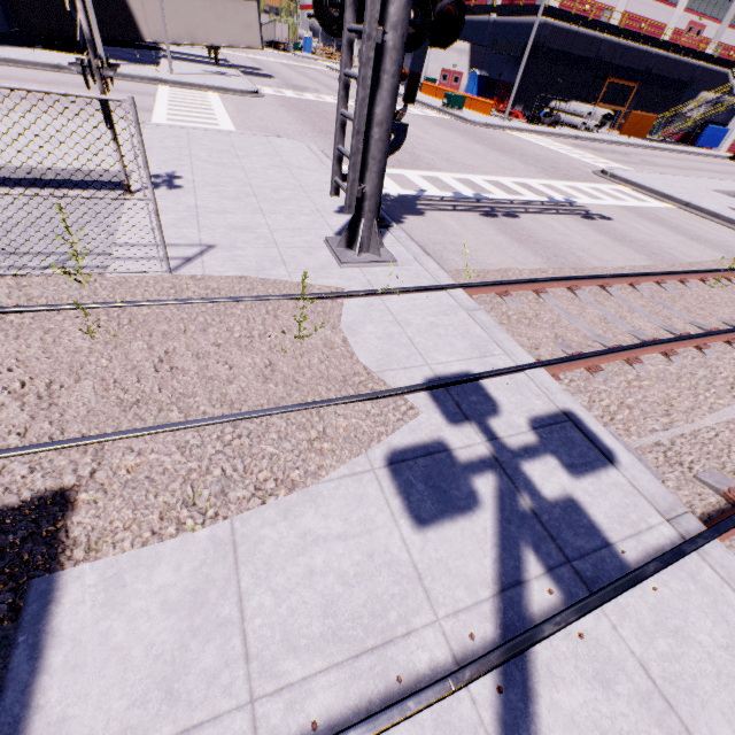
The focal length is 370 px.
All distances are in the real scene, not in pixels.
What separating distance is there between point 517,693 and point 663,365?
215 inches

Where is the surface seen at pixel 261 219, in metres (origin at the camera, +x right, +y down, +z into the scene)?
(-2.13, -2.96, 7.37)

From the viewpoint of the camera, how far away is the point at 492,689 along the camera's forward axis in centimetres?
232

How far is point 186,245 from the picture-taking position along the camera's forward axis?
6102 mm

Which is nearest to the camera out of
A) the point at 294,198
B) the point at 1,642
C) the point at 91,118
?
the point at 1,642

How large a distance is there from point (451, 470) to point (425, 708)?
178 cm

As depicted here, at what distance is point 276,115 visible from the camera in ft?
59.0

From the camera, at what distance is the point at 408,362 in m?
4.66

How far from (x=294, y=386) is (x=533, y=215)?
10.9 metres

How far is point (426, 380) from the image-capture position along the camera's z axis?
4.45 meters

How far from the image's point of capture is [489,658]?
233cm

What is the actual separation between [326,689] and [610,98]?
192 feet

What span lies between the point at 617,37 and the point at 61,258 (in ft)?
178

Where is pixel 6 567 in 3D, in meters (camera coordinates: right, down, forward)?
(-2.36, 1.31, 2.40)

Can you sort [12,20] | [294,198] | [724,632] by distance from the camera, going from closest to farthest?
[724,632]
[294,198]
[12,20]

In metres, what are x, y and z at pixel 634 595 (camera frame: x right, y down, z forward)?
(2.10, 1.79, 2.89)

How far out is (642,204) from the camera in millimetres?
15195

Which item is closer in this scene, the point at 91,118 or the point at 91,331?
the point at 91,331

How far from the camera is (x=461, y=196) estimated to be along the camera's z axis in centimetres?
1191

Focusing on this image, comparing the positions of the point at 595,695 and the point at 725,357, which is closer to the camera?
the point at 595,695

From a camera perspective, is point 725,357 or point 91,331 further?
point 725,357

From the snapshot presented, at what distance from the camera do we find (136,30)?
2545 centimetres

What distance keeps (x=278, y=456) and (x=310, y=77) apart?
4559 cm
